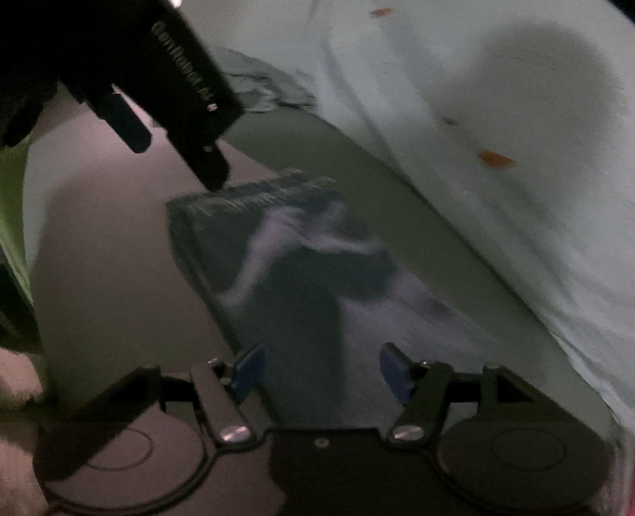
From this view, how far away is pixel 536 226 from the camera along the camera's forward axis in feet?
1.164

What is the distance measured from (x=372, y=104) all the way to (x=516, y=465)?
57.1 cm

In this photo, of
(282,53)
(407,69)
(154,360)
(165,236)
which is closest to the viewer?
(154,360)

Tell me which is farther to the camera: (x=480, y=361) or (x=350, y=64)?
(x=350, y=64)

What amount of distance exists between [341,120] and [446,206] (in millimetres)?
263

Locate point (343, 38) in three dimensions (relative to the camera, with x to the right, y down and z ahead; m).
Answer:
(0.040, -0.496, 0.482)

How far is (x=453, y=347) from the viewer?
0.274 meters

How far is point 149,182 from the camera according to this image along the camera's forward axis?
257 millimetres

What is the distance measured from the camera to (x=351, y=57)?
1.582 feet

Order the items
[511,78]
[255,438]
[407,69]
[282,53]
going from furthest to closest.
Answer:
[282,53] → [407,69] → [511,78] → [255,438]

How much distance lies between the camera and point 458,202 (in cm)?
43.5

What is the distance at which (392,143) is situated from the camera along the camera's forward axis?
485 millimetres

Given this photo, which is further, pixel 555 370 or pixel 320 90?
pixel 320 90

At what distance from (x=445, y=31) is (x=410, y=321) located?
494 mm

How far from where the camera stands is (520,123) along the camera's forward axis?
32.6 cm

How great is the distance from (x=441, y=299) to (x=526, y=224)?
205mm

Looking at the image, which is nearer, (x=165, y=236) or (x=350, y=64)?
(x=165, y=236)

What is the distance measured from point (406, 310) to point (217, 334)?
17.9 centimetres

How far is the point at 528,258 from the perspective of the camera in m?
0.374

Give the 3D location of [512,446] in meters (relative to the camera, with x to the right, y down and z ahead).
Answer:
(0.040, 0.037, 0.045)

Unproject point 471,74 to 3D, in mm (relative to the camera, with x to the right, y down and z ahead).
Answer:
(237, -319, 352)

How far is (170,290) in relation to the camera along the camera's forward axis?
18.8cm

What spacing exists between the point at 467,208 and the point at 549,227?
0.140 m
